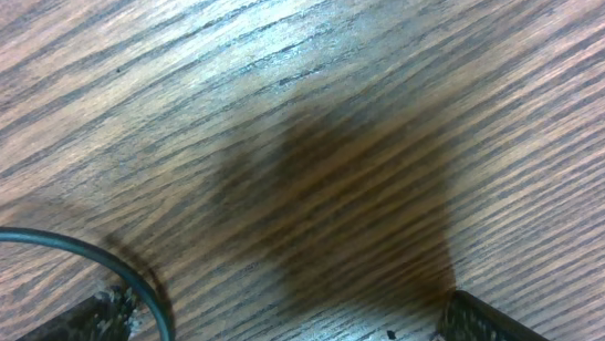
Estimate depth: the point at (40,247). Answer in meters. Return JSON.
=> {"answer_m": 0.097}
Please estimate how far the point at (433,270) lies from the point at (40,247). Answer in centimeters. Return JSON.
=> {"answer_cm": 10.9}
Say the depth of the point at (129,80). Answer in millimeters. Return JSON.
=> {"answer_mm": 90}
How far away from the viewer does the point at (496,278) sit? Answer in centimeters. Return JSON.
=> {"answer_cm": 9.7}
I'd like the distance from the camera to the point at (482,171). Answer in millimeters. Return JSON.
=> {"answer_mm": 93}
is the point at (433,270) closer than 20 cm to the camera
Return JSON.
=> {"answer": true}
